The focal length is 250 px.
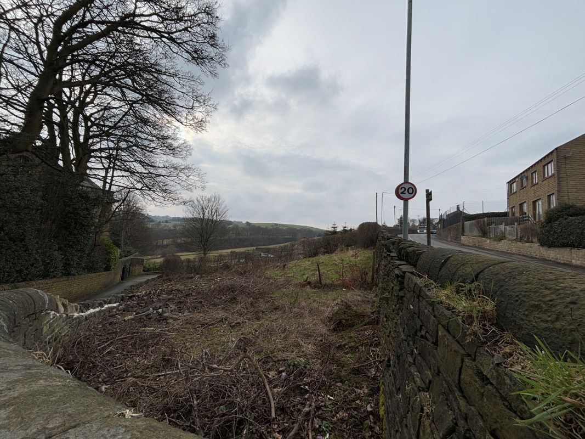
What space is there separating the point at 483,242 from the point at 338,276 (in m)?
15.2

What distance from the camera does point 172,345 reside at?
5.01 meters

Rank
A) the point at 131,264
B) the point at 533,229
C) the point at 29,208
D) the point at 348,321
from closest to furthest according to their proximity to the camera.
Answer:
the point at 348,321
the point at 29,208
the point at 533,229
the point at 131,264

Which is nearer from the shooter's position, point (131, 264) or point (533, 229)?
point (533, 229)

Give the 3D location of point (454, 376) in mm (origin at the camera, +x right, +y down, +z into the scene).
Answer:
(936, 903, 1446)

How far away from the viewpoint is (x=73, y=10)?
7207mm

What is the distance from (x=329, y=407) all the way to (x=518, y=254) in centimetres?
1651

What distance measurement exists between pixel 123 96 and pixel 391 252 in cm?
1065

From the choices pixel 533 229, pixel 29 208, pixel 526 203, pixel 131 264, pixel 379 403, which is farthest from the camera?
pixel 526 203

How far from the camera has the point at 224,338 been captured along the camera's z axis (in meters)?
5.63

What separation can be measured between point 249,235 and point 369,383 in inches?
1651

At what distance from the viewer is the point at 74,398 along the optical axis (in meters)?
1.27

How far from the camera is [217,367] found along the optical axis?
11.9 feet

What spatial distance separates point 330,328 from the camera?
602cm

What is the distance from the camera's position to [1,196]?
22.2ft

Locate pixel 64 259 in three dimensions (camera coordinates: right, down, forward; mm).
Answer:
(-8597, 1502, 9477)

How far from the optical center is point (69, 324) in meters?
4.79

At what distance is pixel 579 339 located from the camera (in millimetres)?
896

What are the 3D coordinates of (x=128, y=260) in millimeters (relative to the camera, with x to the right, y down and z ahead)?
(-12317, 3059, 18781)

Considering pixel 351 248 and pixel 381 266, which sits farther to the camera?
pixel 351 248

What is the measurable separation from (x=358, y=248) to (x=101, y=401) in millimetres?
16633

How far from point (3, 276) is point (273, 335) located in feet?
25.1
